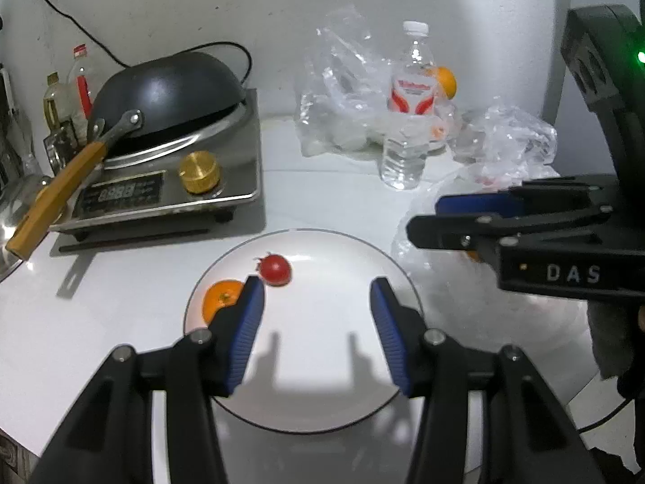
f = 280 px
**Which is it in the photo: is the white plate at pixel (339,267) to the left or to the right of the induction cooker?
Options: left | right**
right

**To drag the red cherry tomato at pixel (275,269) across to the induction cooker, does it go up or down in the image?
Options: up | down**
up

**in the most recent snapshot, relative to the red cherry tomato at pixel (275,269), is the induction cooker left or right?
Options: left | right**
left

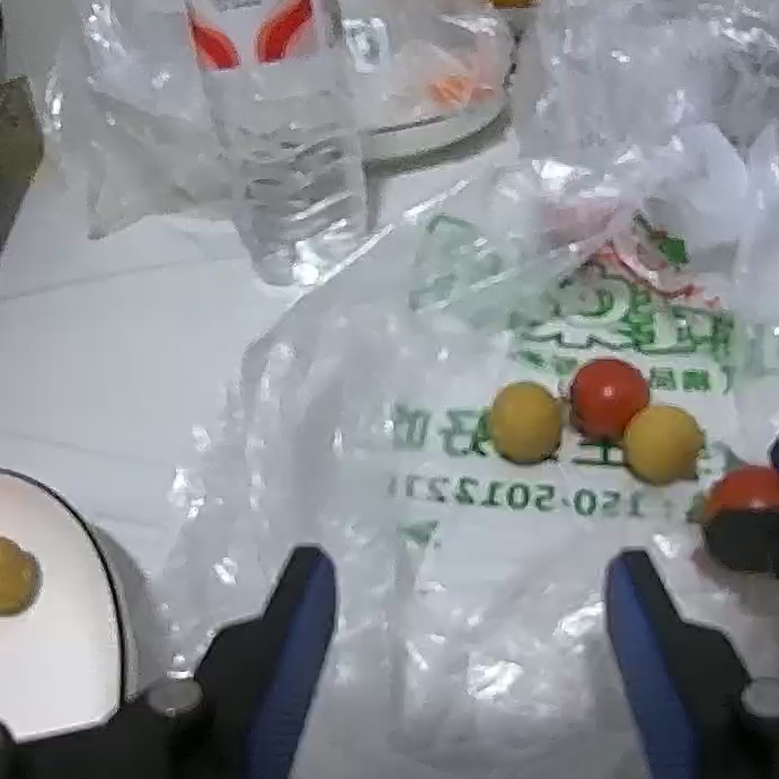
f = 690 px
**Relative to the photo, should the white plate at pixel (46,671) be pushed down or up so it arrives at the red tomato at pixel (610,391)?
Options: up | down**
up

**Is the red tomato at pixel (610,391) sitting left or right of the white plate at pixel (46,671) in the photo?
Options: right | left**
right

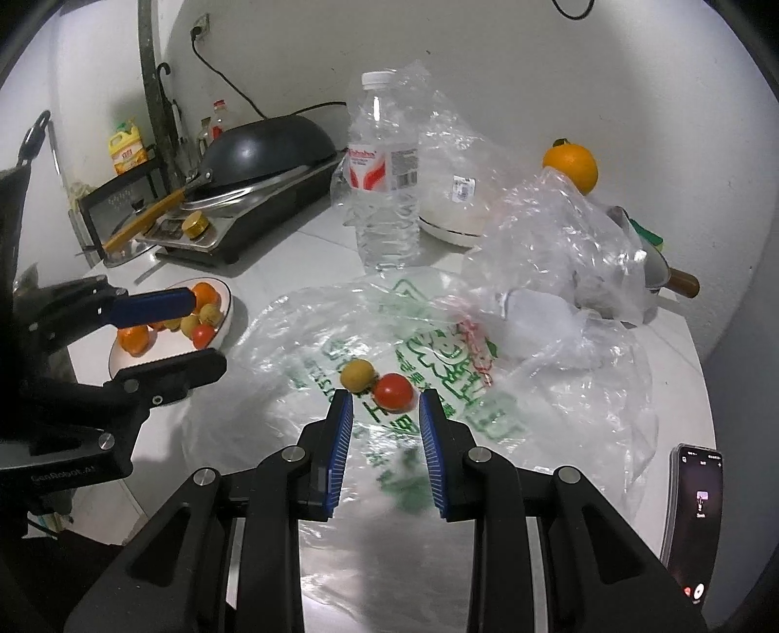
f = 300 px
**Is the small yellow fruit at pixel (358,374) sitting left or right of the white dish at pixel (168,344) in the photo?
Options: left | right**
right

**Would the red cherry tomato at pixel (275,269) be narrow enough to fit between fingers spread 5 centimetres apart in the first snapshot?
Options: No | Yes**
Yes

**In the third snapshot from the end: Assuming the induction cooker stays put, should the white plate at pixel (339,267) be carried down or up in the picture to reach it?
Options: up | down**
up

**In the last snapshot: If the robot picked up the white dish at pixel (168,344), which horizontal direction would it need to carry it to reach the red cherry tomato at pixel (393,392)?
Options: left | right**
right

